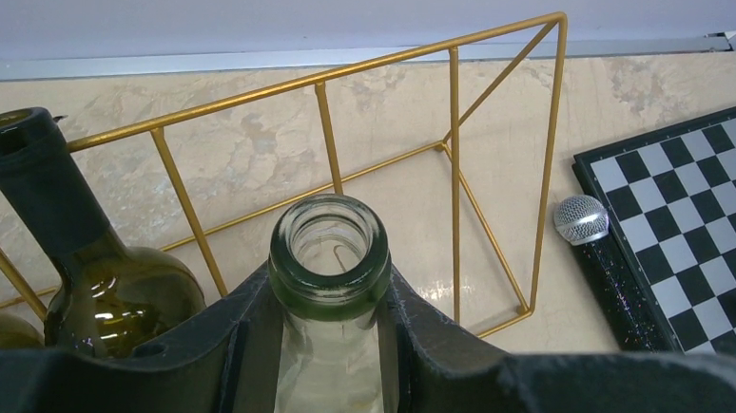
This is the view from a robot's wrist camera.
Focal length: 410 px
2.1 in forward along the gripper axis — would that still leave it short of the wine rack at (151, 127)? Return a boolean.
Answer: True
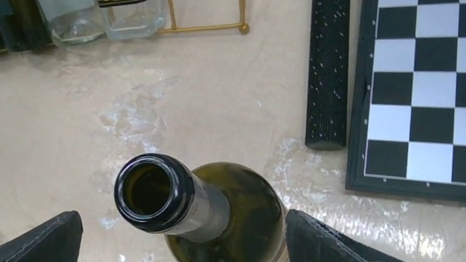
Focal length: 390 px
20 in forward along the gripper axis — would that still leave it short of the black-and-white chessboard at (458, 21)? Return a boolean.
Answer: False
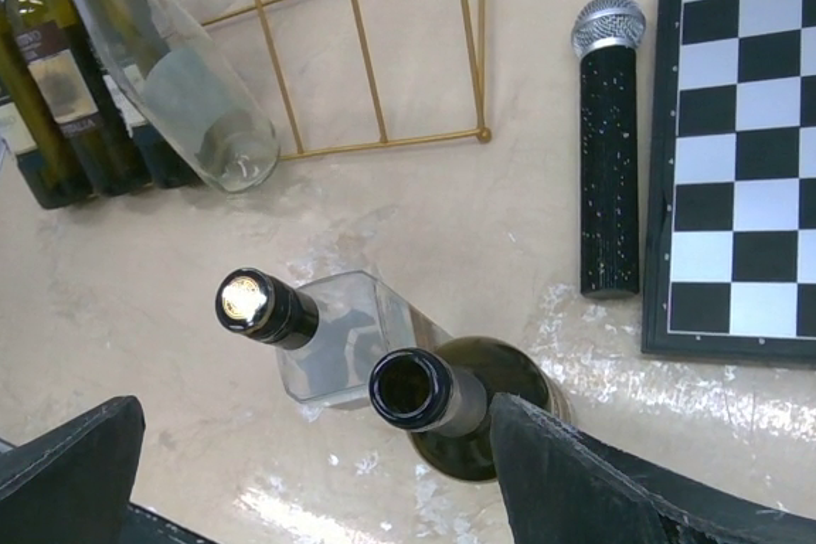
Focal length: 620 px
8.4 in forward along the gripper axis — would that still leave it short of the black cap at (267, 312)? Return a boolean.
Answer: False
